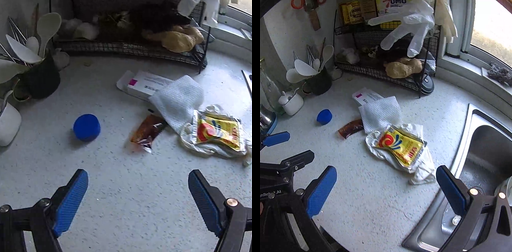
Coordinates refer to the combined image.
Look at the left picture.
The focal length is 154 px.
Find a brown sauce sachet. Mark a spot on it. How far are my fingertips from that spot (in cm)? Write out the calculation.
Where the fingertips would meet: at (135, 168), depth ≈ 13.1 cm
Brown sauce sachet: at (147, 132), depth ≈ 24.1 cm
Ahead = object depth - fingertip depth = 24.1 - 13.1 = 11.0 cm
Right of the fingertips ≈ 1.8 cm
Down from the fingertips ≈ -2.8 cm
Total distance = √(ahead² + right² + down²) = √(11.0² + 1.8² + (-2.8)²) = 11.5 cm
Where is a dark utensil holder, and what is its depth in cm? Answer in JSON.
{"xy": [44, 77], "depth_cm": 25.9}
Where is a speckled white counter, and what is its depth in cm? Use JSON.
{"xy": [124, 185], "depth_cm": 20.9}
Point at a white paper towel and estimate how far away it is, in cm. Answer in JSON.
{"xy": [178, 102], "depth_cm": 24.4}
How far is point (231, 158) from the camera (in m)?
0.220
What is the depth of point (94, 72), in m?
0.333
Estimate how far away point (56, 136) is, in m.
0.249
